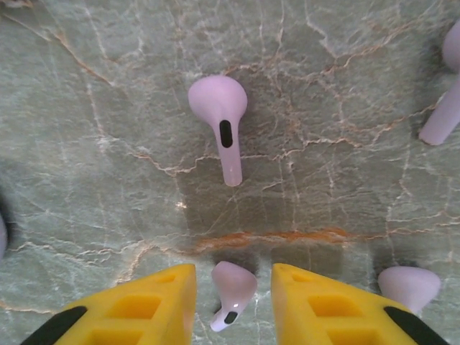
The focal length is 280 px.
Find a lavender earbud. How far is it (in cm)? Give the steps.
Location: (232, 293)
Endpoints: (233, 322), (234, 263)
Size in pixels = √((234 − 233)² + (322 − 263)²) = 59 px
Physical size ≈ 1.9 cm
Distance from the camera = focal length × physical size ÷ size in pixels = 280 × 1.9 ÷ 59 = 9.0 cm
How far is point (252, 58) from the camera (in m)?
0.080
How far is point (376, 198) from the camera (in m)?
0.086
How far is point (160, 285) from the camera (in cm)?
7.4
